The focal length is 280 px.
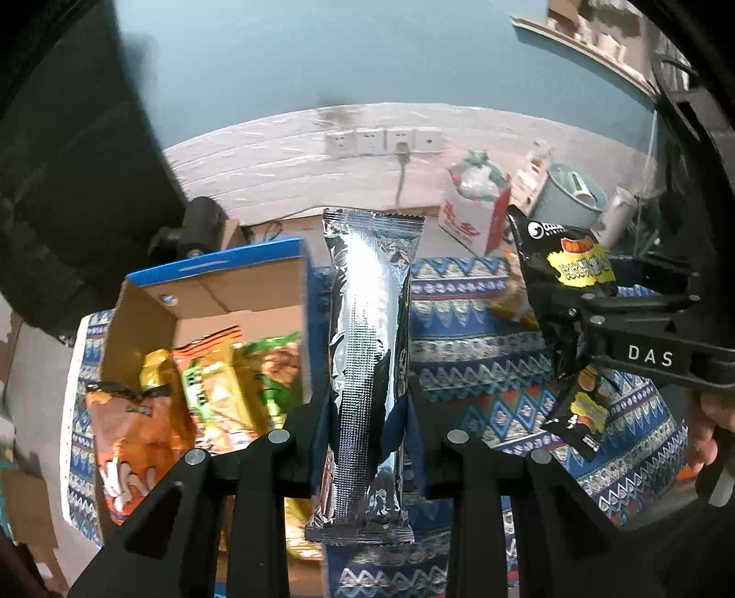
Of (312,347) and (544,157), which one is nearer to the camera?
(312,347)

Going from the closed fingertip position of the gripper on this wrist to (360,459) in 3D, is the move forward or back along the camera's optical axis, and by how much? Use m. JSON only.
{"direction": "back", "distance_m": 0.035}

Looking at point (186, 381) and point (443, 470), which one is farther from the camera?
point (186, 381)

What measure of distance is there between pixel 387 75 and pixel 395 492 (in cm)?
79.3

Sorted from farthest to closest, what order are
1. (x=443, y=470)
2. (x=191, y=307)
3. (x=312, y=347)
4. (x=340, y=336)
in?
(x=191, y=307) → (x=312, y=347) → (x=340, y=336) → (x=443, y=470)

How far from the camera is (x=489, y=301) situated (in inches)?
13.17

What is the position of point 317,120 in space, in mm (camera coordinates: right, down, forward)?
(-131, -511, 629)

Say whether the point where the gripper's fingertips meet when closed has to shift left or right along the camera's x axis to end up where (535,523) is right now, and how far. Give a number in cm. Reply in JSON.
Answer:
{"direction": "right", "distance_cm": 4.1}

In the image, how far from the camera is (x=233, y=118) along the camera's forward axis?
0.577 metres

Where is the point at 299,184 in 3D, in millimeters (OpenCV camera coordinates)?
(-206, -393, 805)

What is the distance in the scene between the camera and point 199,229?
69.6 centimetres

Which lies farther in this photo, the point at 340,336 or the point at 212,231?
the point at 212,231

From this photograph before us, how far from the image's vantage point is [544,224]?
14.5 cm

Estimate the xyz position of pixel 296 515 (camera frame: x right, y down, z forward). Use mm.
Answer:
(-56, 167, 180)

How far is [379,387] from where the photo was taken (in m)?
0.104

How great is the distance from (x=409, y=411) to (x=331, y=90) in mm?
760

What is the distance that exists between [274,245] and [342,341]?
0.552ft

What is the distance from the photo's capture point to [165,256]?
2.226 feet

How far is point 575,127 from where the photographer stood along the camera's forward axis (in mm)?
592

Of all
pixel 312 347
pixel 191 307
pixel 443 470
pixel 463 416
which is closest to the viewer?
pixel 443 470

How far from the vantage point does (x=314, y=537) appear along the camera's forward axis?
81 mm

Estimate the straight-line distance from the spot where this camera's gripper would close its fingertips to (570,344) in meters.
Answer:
0.120

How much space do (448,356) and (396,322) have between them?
0.207m

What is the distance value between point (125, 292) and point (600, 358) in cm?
40.2

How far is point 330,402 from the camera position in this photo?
0.101 metres

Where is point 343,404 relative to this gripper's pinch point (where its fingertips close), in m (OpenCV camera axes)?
(-0.008, 0.001, -0.028)

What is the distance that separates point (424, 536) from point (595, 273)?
0.833 feet
